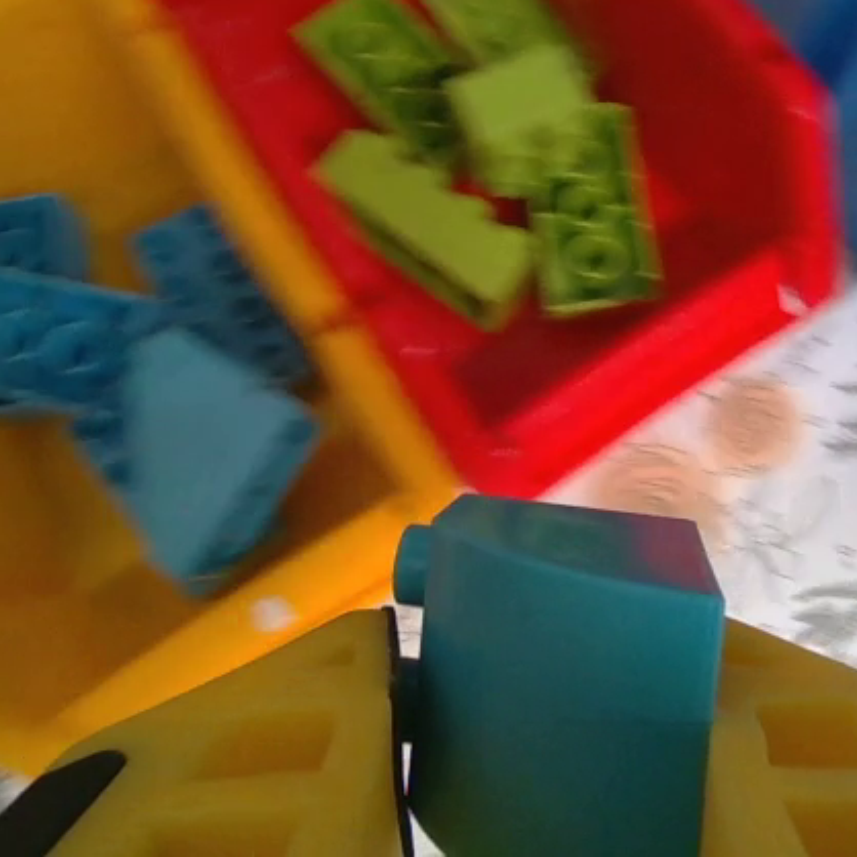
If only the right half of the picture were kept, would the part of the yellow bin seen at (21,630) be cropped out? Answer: yes
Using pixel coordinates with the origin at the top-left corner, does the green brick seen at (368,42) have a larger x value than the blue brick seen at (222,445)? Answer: yes
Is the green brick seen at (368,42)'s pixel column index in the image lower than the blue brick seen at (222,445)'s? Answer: no
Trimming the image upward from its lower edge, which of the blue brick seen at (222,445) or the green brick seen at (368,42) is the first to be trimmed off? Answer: the blue brick
